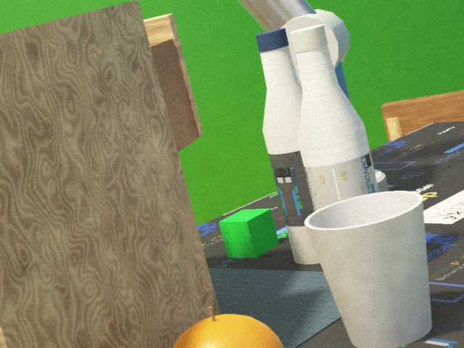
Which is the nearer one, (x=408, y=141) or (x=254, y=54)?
(x=408, y=141)

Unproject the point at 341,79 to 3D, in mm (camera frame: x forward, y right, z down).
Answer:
(1137, 122, -106)

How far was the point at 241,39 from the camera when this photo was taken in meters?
4.19

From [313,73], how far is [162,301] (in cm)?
25.2

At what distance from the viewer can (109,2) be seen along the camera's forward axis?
13.204ft

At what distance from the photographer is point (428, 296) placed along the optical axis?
2.513 ft

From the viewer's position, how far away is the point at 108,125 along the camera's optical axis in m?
0.71

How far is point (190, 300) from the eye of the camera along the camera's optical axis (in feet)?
2.62

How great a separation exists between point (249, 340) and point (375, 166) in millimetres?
757

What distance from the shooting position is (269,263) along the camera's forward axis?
104.9cm

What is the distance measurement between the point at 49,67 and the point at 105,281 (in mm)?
144

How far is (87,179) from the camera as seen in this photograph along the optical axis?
670 mm

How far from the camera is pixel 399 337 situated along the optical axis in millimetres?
751

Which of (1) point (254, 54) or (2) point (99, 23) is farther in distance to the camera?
(1) point (254, 54)

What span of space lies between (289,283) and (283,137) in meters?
0.14

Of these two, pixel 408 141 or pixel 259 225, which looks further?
pixel 408 141

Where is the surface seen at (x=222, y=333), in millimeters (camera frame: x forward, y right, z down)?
(655, -6, 102)

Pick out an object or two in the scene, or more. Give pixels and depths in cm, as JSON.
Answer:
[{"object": "block", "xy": [249, 233], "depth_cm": 107.8}]
